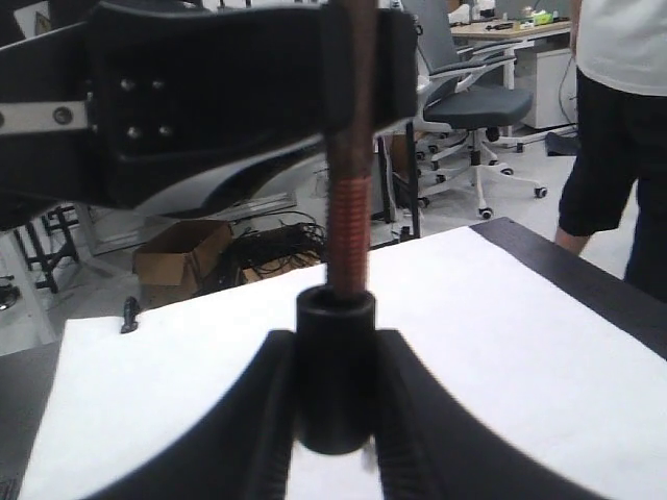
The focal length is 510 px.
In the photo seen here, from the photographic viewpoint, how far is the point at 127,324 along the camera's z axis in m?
0.685

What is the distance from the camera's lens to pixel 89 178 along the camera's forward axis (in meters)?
0.137

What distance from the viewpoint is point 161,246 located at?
2214 millimetres

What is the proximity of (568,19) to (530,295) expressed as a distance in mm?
3317

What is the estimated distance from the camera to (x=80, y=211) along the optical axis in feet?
9.957

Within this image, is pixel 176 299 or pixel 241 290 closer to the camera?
pixel 241 290

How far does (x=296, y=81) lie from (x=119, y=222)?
3.370 meters

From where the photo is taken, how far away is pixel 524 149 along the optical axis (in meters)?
3.340

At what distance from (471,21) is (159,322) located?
13.444 ft

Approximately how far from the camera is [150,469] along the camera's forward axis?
66mm

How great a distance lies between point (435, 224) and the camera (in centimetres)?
252.9

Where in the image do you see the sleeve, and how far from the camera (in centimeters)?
(336, 344), 10.4 centimeters

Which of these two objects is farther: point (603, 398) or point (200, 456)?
point (603, 398)

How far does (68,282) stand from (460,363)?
2.454m

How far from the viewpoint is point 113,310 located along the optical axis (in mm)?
2185

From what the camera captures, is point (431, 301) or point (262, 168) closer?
point (262, 168)

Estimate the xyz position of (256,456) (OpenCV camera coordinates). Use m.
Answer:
(-0.010, 0.031, 0.069)

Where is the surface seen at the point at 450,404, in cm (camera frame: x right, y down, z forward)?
(1.9, 2.9, 8.5)
